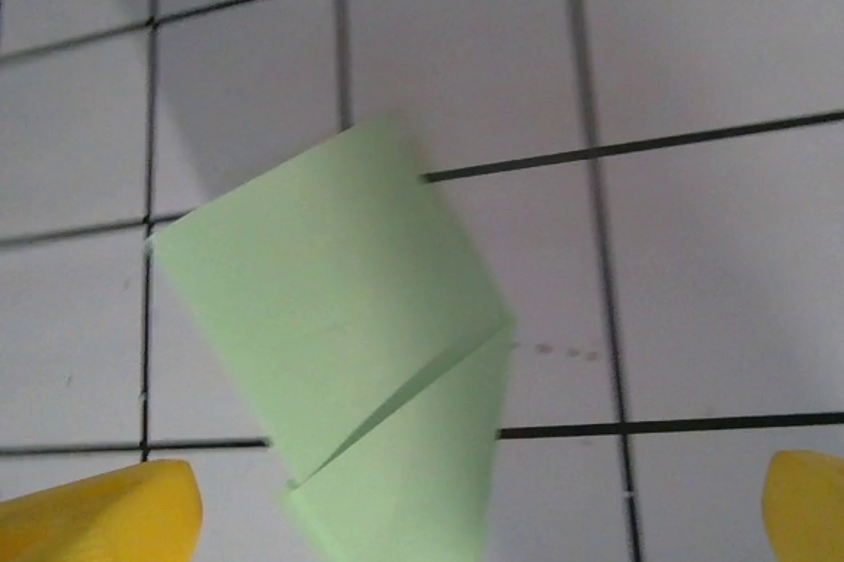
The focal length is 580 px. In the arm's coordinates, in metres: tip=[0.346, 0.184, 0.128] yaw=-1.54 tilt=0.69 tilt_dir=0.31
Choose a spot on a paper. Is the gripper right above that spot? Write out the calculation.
Paper: pixel (337, 291)
Going straight down, the gripper lands at: (549, 433)
Offset right in the image: about -0.075 m
Offset up in the image: about 0.053 m
Image right, in the arm's axes = (cos(yaw), sin(yaw)) = (cos(-1.54), sin(-1.54)) = (0.031, -1.000)
Image up, in the arm's axes = (-sin(yaw), cos(yaw)) = (1.000, 0.031)
Move = offset right * image right + offset up * image up = -0.075 * (0.031, -1.000) + 0.053 * (1.000, 0.031) = (0.051, 0.077) m
Goal = tip + move = (0.346, 0.184) + (0.051, 0.077) = (0.397, 0.261) m
Length of the move = sqrt(0.051^2 + 0.077^2) = 0.092 m
Lined up (within 0.02 m)? 0.092 >= 0.02, so no
